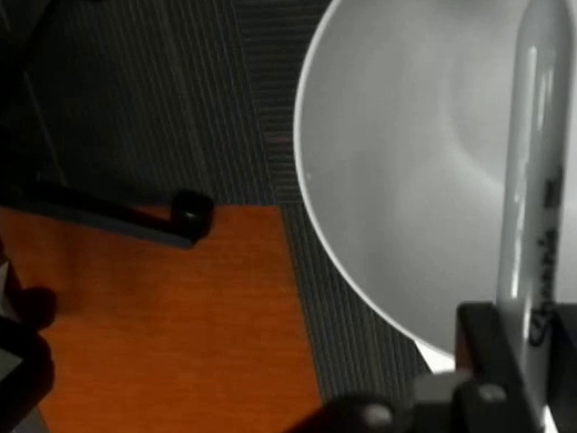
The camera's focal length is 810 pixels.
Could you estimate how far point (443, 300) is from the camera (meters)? 0.327 m
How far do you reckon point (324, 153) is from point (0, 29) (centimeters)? 101.5 cm
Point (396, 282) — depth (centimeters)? 32.6 cm
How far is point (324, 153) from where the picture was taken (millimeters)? 303 mm
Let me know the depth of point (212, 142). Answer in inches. 46.7 in
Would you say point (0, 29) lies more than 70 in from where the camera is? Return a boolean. false
